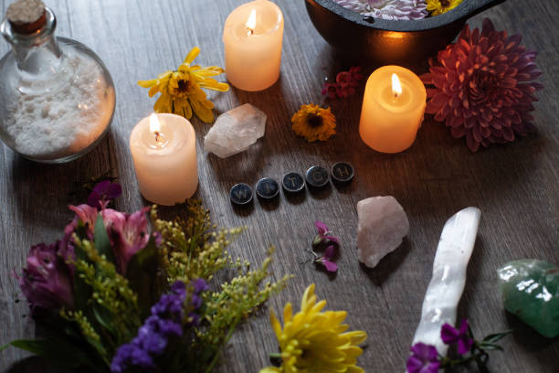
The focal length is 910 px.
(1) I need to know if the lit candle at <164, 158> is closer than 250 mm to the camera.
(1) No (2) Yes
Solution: (1) No
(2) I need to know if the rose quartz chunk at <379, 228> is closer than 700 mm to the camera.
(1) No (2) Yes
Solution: (2) Yes
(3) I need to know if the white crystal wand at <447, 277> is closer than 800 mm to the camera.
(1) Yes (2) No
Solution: (1) Yes
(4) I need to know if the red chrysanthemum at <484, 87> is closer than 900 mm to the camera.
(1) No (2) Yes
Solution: (2) Yes
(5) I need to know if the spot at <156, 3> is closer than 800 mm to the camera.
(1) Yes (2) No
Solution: (1) Yes
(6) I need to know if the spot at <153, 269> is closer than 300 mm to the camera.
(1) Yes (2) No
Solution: (2) No
